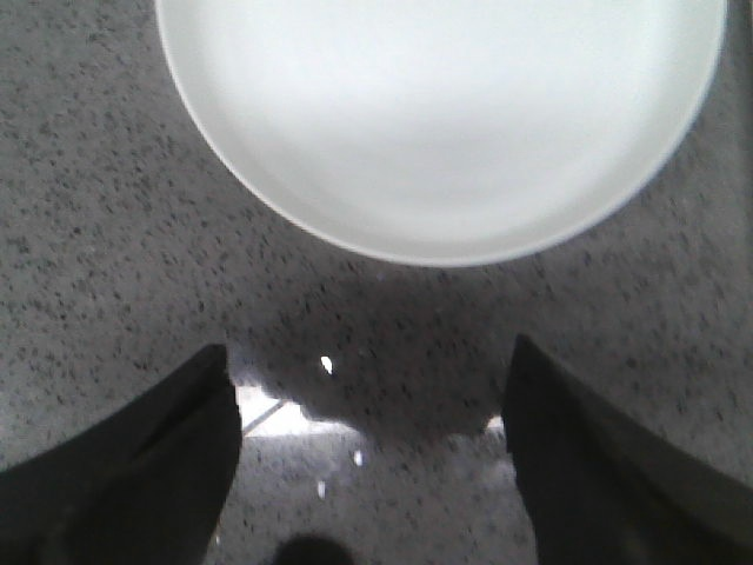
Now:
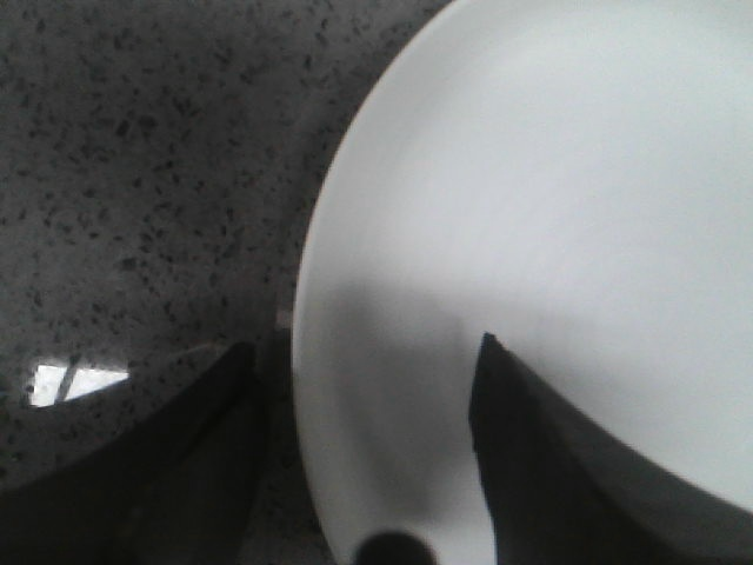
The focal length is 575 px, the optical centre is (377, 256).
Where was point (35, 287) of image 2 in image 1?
[52, 61]
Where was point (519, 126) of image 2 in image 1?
out of view
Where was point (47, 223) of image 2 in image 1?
[52, 26]
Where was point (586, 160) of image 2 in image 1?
out of view
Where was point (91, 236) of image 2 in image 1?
[74, 27]
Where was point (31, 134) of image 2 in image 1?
out of view
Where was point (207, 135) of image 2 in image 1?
out of view
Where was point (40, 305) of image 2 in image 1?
[56, 69]
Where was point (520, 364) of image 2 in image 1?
on the gripper
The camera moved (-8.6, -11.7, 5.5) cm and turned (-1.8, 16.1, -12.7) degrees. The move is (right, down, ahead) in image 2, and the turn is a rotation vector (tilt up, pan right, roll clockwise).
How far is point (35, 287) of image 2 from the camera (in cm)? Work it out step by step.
Match in image 1: (52, 61)
Lens distortion: small
Without the rotation = (52, 61) rotated by (1.8, -16.1, 12.7) degrees = (-143, -111)
Parallax in y = -111 - 287 = -398 px
Pixels from centre = -111 - 256 = -367 px
Depth = (focal length · move down - pixels from centre · move ahead) / parallax = (575 · (-11.7) - (-367) · 5.5) / (-398) = (-6727.5 - (-2018.5)) / (-398) = -4709 / (-398) = 11.8 cm
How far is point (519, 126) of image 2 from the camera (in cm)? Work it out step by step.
Match in image 1: out of view, so can't triangulate
Depth by eye ≈ 14.2 cm
